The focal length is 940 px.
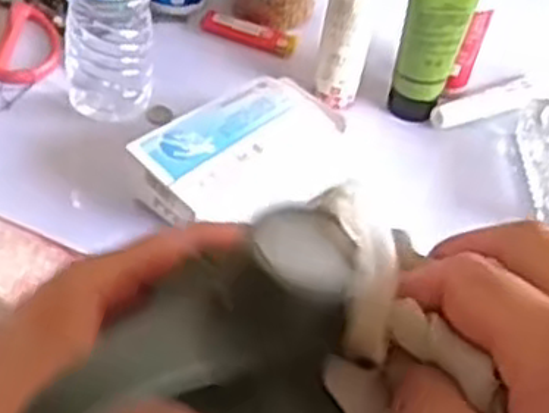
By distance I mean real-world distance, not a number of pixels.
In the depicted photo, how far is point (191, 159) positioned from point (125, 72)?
0.361 ft

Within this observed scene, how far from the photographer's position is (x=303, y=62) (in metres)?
0.77

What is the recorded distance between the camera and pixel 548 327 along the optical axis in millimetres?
225

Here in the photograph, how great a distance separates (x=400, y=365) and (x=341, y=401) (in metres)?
0.02

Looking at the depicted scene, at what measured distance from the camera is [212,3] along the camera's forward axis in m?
0.80

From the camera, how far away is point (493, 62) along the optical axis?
0.79 metres

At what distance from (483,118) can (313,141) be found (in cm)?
16.7

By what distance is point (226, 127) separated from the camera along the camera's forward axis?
0.62 meters

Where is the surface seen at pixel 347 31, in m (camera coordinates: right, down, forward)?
(0.051, -0.124, 0.689)

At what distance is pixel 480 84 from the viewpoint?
758 mm

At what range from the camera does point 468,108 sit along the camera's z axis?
2.415ft

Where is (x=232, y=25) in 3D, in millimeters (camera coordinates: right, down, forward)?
(-35, -147, 778)

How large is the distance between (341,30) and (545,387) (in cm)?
49.8

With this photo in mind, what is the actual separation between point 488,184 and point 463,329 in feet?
1.58

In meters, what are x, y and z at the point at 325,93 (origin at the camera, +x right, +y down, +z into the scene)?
(0.037, -0.085, 0.725)

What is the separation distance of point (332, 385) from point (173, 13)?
579 mm

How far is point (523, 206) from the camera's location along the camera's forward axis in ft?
2.29

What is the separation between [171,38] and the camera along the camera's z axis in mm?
787
